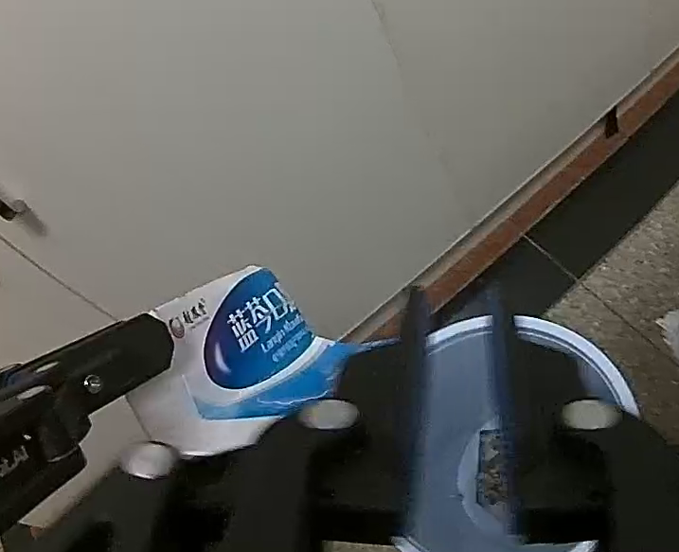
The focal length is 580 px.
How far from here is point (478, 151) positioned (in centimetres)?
68.6

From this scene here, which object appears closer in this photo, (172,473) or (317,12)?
(172,473)

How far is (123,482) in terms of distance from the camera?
7.4 centimetres

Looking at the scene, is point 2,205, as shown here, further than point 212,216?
No

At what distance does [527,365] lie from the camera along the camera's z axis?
0.095 m

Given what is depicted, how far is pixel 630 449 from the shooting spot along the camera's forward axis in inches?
2.78

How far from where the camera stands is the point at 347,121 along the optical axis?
0.549 metres

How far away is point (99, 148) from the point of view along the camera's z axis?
1.425 feet

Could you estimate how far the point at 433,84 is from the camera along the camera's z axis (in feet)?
1.875

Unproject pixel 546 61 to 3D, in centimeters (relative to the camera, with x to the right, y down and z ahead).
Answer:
(24.7, -25.6, 63.5)

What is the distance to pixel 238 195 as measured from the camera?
544mm

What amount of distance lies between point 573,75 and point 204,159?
0.488 meters

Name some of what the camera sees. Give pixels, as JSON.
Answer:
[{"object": "bin", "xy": [588, 364]}]

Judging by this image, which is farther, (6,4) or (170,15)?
(170,15)

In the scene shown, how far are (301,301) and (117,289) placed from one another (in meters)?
0.233

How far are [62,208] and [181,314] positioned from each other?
0.336 m

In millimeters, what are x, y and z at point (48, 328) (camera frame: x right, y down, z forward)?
(-289, 64, 528)

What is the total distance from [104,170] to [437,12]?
1.105 ft
